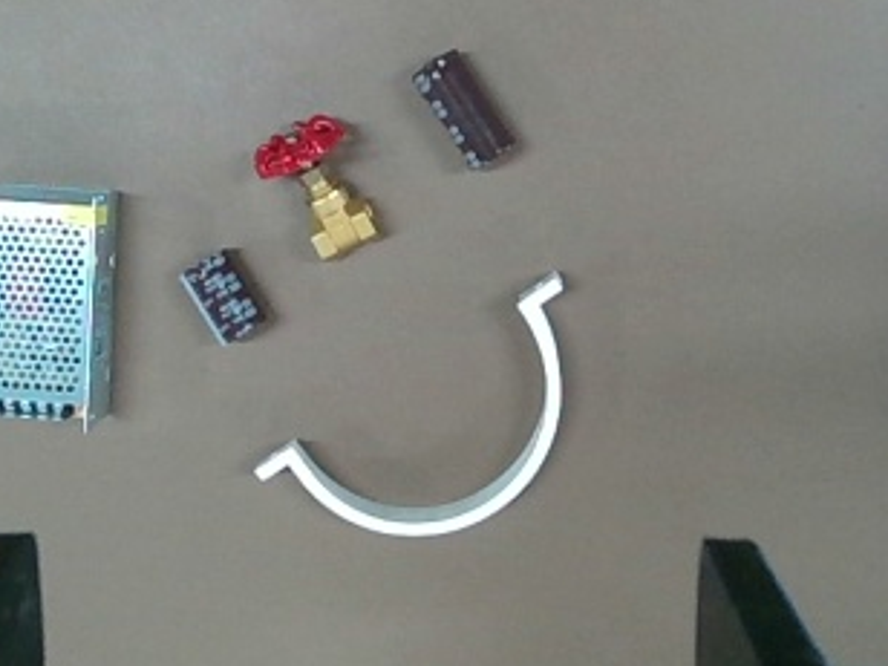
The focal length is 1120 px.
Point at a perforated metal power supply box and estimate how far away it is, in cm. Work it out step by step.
Pixel: (15, 258)
Opposite edges: (9, 416), (18, 185)
Span in pixels = √((18 - 9)² + (416 - 185)²) = 231 px
Actual span ≈ 12.6 cm
Distance = focal length × actual span / span in pixels = 1120 × 12.6 / 231 = 61.1 cm
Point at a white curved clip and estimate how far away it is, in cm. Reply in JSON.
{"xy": [413, 523], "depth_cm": 61.6}
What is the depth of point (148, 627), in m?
0.648
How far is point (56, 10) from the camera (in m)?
0.629
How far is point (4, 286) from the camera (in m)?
0.601
